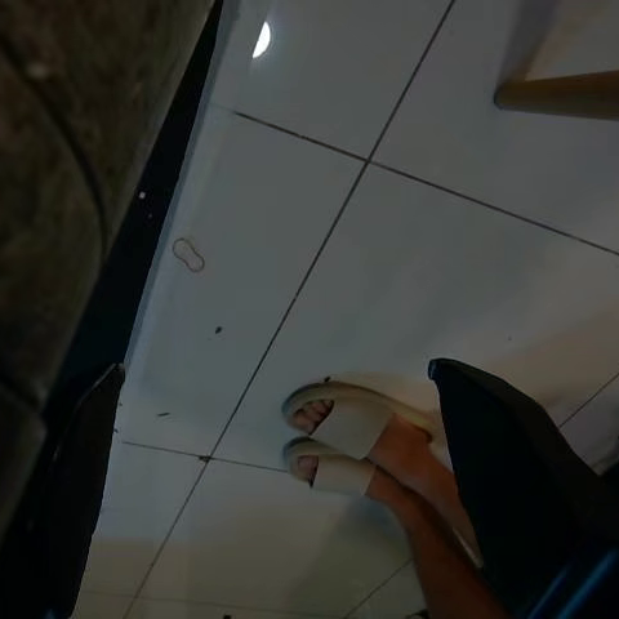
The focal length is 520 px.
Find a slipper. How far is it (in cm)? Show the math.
Position in the image: (360, 413)
Edges: (346, 453), (373, 391)
Apparent size = √((373 - 346)² + (453 - 391)²) = 68 px
Physical size ≈ 10.4 cm
Depth = focal length × physical size / apparent size = 520 × 10.4 / 68 = 79.5 cm
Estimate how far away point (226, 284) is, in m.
0.648
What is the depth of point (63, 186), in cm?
7.0
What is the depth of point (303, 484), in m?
0.878
